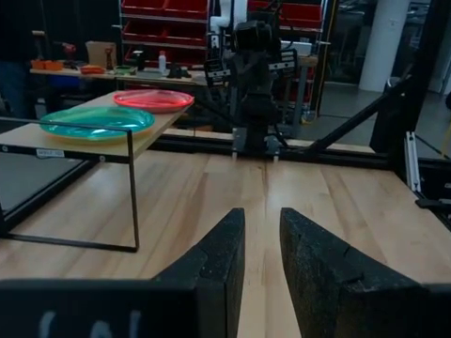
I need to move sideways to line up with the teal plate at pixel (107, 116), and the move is 21.9 cm left.
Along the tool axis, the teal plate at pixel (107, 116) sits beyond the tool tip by 38.1 cm.
